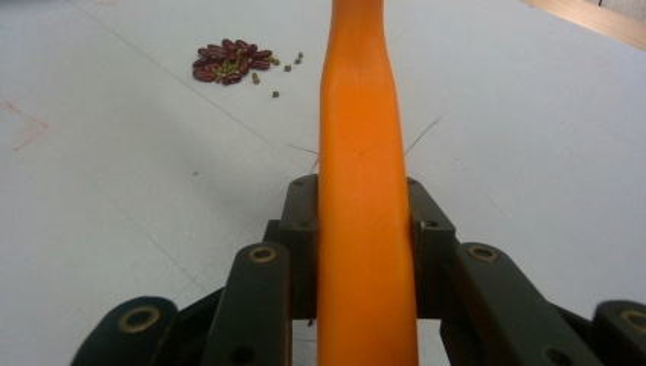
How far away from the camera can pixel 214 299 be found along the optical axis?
0.069 m

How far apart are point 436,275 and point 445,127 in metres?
0.186

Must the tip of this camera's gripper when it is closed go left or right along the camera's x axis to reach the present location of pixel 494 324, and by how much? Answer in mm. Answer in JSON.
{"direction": "right", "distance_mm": 18}

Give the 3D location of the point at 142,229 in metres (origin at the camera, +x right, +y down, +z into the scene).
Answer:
(-0.102, 0.027, 0.187)

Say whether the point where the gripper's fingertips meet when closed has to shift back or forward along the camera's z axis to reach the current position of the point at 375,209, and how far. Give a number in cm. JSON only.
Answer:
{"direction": "back", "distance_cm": 3.0}

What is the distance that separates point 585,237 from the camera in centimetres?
20.2

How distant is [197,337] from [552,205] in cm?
22.9

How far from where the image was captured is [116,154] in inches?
8.32

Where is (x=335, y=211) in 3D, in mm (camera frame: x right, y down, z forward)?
(3, 7, 83)

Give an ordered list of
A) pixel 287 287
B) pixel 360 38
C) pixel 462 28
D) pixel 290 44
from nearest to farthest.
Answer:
pixel 287 287 → pixel 360 38 → pixel 290 44 → pixel 462 28

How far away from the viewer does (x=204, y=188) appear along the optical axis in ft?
0.667

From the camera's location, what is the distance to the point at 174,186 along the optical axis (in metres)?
0.202

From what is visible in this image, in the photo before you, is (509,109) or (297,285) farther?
(509,109)

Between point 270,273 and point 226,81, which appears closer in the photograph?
point 270,273

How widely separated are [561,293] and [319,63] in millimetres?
224

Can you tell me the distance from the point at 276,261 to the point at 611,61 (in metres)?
0.369

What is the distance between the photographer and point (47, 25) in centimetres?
26.9

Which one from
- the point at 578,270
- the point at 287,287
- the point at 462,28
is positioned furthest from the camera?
the point at 462,28

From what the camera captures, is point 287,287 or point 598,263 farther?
point 598,263

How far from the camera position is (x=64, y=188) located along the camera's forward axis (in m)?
0.197

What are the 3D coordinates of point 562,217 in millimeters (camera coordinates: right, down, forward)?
(153, 22, 208)

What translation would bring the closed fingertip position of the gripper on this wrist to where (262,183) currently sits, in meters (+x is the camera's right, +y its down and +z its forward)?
(-0.046, -0.006, 0.095)

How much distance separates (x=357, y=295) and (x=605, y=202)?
0.751 ft

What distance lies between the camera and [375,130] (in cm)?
9.2

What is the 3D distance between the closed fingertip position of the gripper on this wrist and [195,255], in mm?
110

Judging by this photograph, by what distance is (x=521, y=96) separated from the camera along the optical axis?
0.262 metres

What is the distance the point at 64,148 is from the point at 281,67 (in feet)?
0.517
